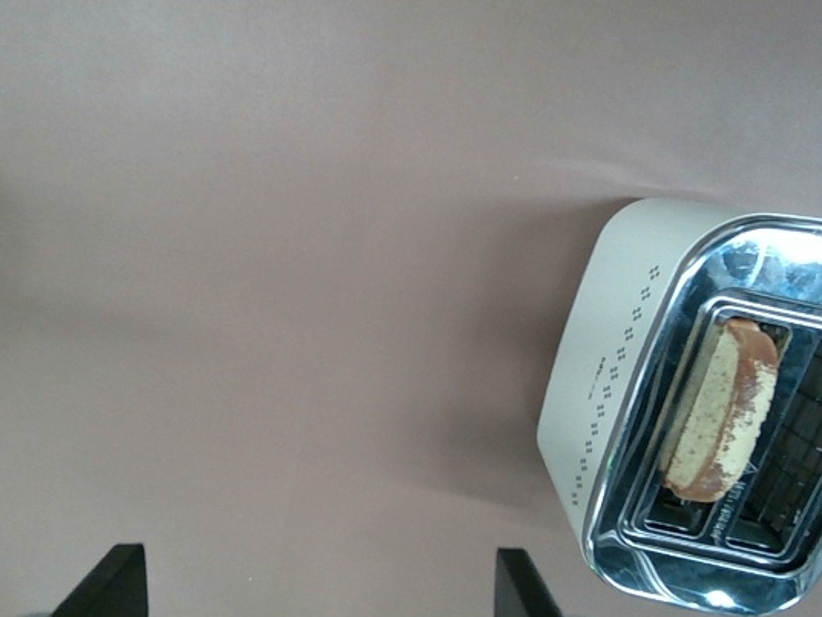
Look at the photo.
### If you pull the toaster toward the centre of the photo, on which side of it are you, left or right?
left

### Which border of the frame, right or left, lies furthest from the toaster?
left

